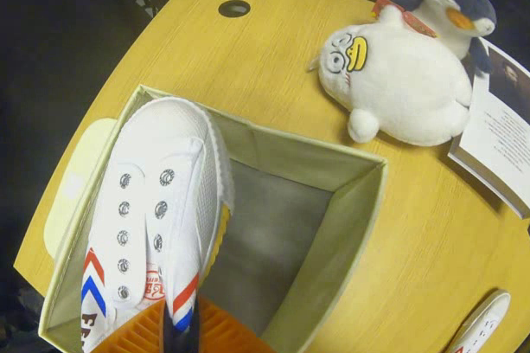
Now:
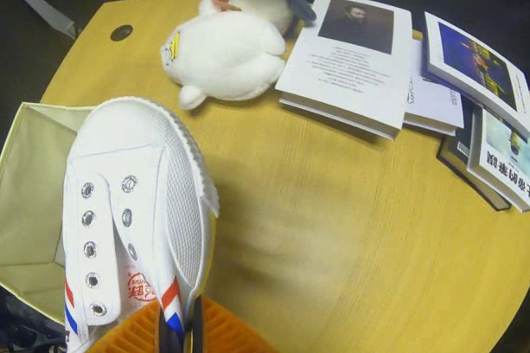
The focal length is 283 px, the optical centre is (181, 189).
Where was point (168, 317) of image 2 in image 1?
on the gripper
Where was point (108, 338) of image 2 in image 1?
on the gripper
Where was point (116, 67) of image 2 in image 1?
[232, 50]
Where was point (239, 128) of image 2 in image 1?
[397, 174]
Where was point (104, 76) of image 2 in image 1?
[216, 58]
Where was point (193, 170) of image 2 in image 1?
moved
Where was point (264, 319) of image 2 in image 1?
out of view
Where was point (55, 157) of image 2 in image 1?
hidden
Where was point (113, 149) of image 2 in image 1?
moved
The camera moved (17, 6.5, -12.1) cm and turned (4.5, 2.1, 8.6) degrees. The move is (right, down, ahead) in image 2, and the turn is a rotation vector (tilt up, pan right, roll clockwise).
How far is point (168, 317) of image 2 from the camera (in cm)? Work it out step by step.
Match in image 1: it moves with the camera, so can't triangulate
Estimated depth ≈ 11.5 cm
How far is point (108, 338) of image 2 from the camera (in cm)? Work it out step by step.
Match in image 1: it moves with the camera, so can't triangulate
Estimated depth ≈ 9.6 cm
